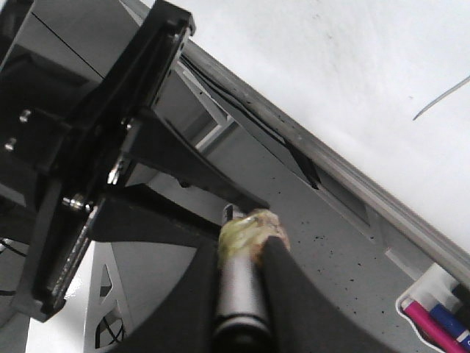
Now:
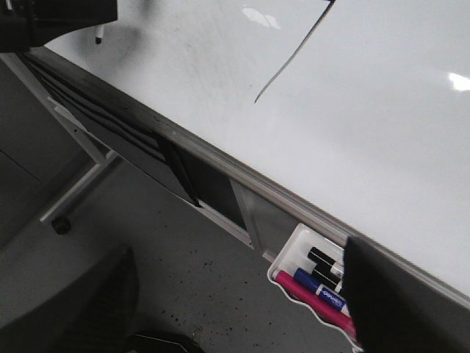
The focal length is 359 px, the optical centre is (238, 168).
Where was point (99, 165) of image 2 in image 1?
[220, 126]
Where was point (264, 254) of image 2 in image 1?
[387, 252]
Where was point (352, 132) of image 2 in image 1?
out of view
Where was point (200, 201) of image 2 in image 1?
[318, 184]
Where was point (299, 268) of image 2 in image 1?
[439, 305]
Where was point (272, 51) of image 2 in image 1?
[451, 55]
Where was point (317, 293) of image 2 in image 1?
[459, 340]
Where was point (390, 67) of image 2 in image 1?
out of view
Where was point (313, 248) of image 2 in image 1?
[460, 285]
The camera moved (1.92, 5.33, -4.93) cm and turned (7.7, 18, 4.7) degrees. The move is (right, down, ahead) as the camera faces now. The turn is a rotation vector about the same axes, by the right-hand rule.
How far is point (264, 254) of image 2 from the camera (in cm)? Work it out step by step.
In image 1: (387, 252)
Lens distortion: small
Without the rotation = (387, 252) rotated by (-7.7, -18, -4.7) degrees = (277, 289)
Disparity in y = 289 - 254 = 35 px
Pixels from centre = 289 - 168 = 121 px
Depth = (focal length * move down - pixels from centre * move ahead) / disparity = (359 * 5.33 - 121 * (-4.93)) / 35 = (1913.47 - (-596.53)) / 35 = 2510 / 35 = 71.7 cm
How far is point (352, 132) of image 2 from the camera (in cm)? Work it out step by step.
In image 1: out of view, so can't triangulate
Depth: about 26.8 cm
